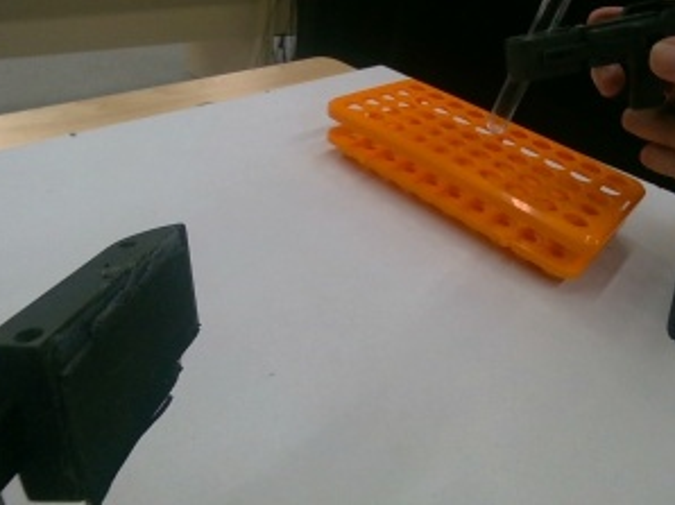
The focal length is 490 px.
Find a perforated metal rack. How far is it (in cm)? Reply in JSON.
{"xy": [526, 191], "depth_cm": 34.9}
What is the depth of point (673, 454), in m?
0.251
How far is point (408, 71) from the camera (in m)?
1.417
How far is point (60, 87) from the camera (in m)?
1.857
